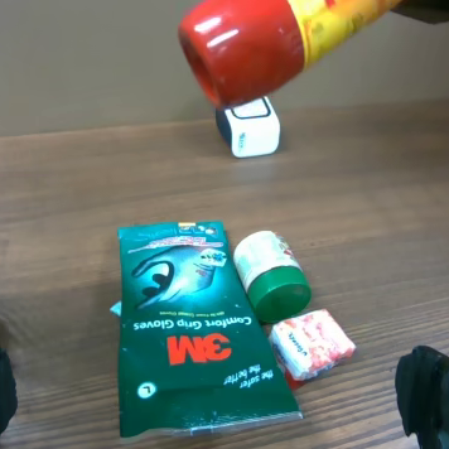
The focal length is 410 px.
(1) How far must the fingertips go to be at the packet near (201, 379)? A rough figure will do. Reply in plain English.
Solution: The packet near (201, 379) lies roughly 26 cm from the fingertips.
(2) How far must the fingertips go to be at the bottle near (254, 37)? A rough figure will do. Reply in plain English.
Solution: The bottle near (254, 37) lies roughly 17 cm from the fingertips.
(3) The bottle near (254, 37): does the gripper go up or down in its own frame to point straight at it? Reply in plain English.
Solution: In the tool frame, pointing straight at the bottle near (254, 37) requires the gripper to move up.
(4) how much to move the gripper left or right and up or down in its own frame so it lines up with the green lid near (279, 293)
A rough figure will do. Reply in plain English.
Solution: The alignment correction needed for the green lid near (279, 293) in gripper coordinates is 7 cm to the right and 18 cm down.
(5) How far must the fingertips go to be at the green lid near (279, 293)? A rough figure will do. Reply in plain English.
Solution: The green lid near (279, 293) lies roughly 33 cm from the fingertips.
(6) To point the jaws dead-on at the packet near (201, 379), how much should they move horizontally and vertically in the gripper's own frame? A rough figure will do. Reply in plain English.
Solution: The in-plane displacement from the gripper axis to the packet near (201, 379) amounts to 1 cm to the left and 19 cm down.
